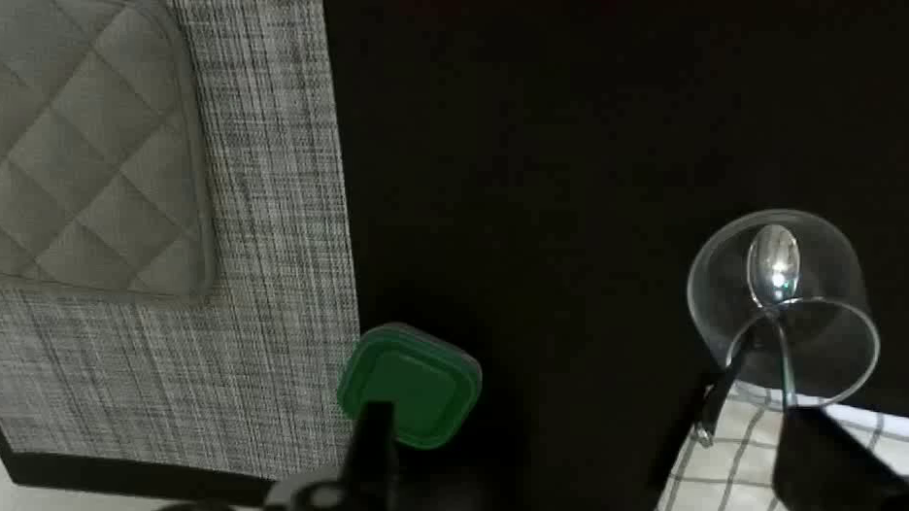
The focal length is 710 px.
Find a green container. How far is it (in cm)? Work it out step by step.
Position in the image: (409, 370)
Opposite edges: (350, 357), (468, 413)
Apparent size = sqrt((468 - 350)^2 + (413 - 357)^2) = 131 px
True size: about 9.0 cm
Distance from the camera = focal length * true size / apparent size = 710 * 9.0 / 131 = 48.8 cm
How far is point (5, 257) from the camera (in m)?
0.506
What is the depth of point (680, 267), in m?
0.448
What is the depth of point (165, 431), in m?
0.598
